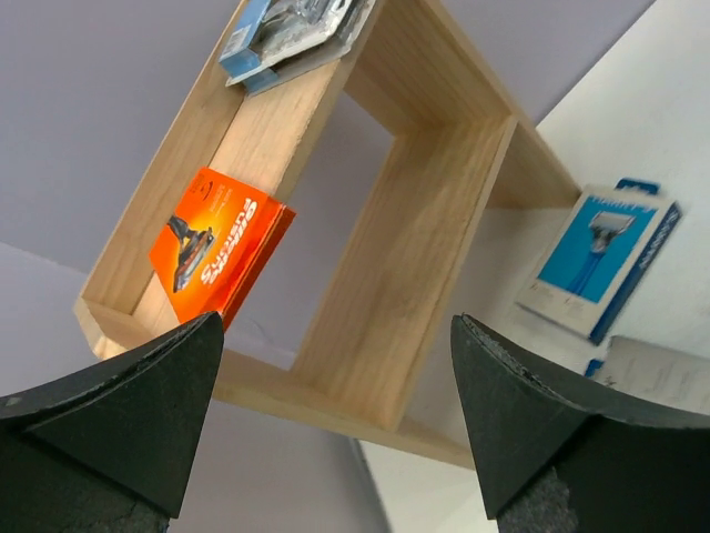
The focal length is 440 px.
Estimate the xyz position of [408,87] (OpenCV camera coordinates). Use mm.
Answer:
(67, -220, 519)

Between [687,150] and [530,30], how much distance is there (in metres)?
0.28

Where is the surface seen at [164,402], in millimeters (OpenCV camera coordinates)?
(-45, 31, 104)

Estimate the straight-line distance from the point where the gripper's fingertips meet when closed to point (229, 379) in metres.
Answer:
0.22

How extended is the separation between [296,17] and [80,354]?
453mm

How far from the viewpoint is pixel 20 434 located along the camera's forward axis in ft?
0.20

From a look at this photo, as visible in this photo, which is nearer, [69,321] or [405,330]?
[405,330]

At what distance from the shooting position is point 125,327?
14.21 inches

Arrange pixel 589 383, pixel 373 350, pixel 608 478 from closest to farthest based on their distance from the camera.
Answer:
pixel 608 478, pixel 589 383, pixel 373 350

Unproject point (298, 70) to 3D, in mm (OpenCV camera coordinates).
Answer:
(-48, -181, 391)

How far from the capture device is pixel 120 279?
43.6 cm

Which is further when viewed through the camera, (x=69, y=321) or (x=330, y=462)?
(x=330, y=462)

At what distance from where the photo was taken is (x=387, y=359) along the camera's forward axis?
18.32 inches

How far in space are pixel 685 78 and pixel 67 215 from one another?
0.86 metres

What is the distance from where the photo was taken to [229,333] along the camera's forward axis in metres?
0.78

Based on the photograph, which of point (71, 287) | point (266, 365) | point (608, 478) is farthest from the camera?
point (71, 287)

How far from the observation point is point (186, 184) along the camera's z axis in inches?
18.38

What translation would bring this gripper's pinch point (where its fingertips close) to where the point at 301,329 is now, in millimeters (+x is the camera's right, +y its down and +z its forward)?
(-96, 96, 708)

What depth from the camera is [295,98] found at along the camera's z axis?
0.38 meters

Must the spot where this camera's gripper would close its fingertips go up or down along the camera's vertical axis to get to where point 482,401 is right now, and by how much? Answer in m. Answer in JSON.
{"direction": "down", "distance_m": 0.017}

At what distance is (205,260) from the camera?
30.1 cm

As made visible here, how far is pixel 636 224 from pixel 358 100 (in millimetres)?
382

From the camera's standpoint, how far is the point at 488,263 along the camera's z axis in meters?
0.69

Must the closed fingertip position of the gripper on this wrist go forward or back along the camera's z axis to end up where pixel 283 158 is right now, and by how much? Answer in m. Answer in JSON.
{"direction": "forward", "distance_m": 0.189}

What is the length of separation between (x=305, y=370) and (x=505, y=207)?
1.359ft

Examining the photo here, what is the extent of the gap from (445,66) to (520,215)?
0.31 meters

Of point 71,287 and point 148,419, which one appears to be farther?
point 71,287
